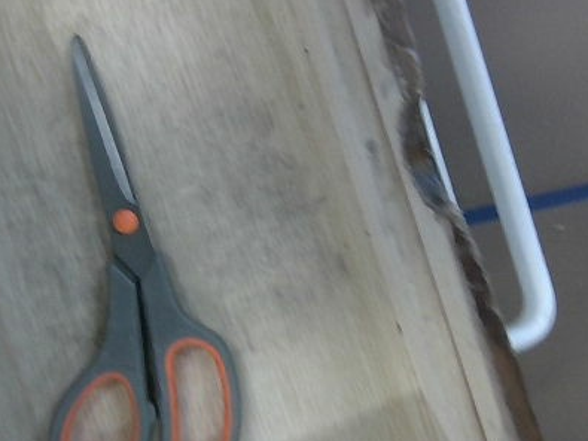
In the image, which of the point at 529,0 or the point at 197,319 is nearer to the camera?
the point at 197,319

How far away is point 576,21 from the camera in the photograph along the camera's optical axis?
0.42m

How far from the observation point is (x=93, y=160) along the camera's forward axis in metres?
0.29

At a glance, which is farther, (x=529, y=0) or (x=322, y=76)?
(x=529, y=0)

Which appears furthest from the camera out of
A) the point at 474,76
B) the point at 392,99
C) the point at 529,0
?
the point at 529,0

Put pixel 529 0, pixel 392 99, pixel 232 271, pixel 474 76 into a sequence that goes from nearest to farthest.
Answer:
pixel 392 99 < pixel 474 76 < pixel 232 271 < pixel 529 0

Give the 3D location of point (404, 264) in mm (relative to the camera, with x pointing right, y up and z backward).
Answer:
(44, -18, -278)

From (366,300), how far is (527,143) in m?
0.17

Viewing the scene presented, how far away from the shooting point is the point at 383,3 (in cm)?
24.2

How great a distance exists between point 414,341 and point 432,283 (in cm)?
3.8

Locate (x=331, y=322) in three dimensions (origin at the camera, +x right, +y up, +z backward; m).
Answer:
(0.016, -0.045, -0.301)

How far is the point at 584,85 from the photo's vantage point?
417 mm

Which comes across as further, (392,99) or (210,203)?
(210,203)

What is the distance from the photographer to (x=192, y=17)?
30.1cm

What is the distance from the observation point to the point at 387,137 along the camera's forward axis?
258 millimetres

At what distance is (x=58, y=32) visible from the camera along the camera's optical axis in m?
0.29

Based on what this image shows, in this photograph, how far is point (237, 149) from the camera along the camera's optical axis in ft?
0.99

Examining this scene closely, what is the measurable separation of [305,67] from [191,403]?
153 millimetres

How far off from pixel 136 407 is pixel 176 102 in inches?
5.08

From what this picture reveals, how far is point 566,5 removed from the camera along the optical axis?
1.370 ft

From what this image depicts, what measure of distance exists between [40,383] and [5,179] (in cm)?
8.6

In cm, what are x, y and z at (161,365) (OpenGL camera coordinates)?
(-5.5, -6.0, -28.3)

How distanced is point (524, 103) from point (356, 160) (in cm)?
16.3
